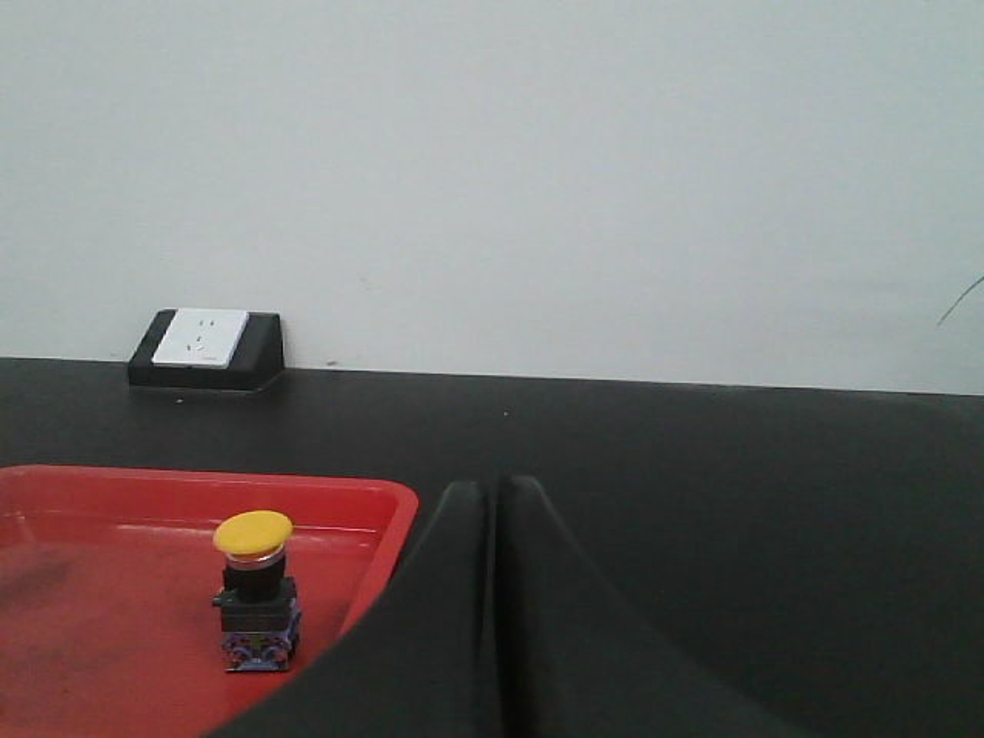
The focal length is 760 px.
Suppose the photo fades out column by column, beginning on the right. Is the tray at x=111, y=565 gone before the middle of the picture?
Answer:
no
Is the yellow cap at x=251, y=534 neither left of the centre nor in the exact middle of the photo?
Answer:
no
